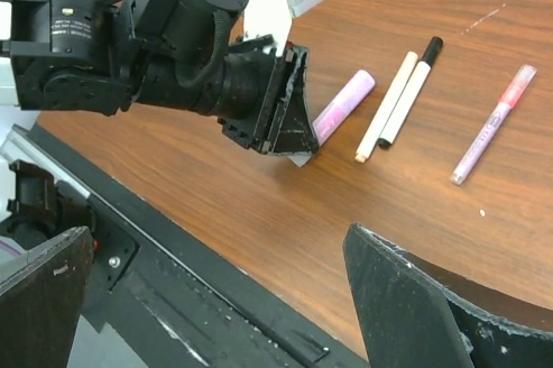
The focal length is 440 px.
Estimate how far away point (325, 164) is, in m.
0.460
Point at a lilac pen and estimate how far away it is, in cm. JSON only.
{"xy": [526, 73], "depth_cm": 38.1}
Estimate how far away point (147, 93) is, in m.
0.335
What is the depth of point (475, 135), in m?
0.395
